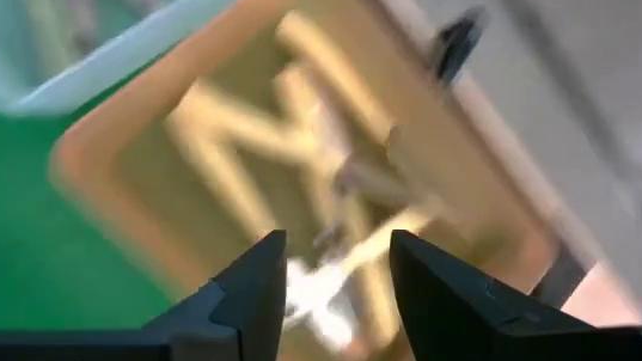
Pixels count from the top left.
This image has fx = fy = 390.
the depth at point (281,147)? Answer in millimetres. Answer: 271 mm.
the depth at point (535,37)? Answer in millimetres. Answer: 1561 mm.
the depth at point (408,102)? Answer in millimetres. Answer: 262 mm.
the depth at point (383,10)? Answer in millimetres. Answer: 306 mm.
